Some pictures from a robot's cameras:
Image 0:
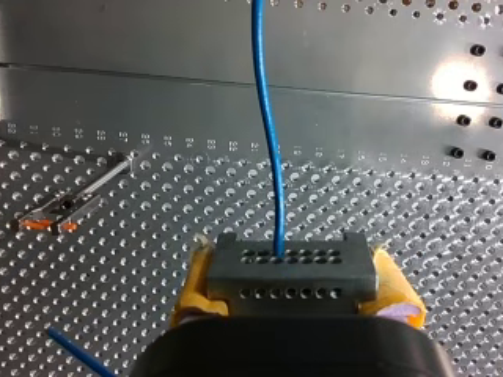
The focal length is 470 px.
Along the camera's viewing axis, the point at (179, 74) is 42.4cm out.
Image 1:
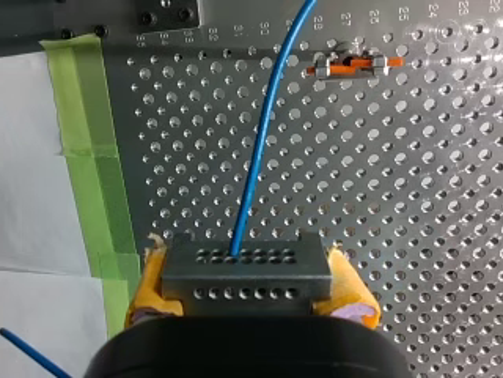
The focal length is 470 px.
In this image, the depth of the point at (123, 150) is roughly 40.8cm.
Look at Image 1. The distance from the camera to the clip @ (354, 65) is 20.8cm.
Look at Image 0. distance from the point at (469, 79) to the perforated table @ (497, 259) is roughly 18.4cm
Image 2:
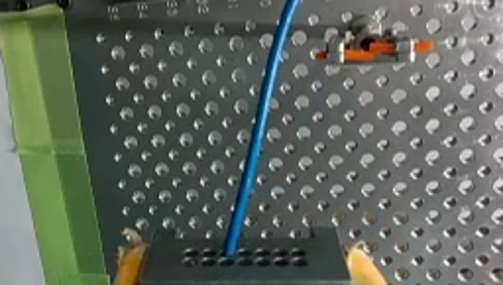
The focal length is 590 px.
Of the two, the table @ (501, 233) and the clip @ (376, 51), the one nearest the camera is the clip.
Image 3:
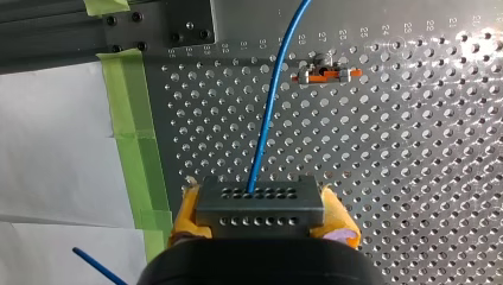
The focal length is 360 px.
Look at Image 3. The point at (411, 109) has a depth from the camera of 36.2cm.
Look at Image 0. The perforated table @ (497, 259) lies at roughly 46.0cm from the camera.
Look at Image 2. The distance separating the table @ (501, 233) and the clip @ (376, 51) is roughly 22.1cm.
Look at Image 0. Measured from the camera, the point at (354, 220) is 45.5cm away.
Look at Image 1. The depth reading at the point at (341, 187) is 38.8cm.
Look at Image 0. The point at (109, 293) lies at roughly 49.0cm from the camera.
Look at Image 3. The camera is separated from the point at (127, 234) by 46.2cm.
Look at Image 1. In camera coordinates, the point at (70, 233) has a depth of 44.1cm.
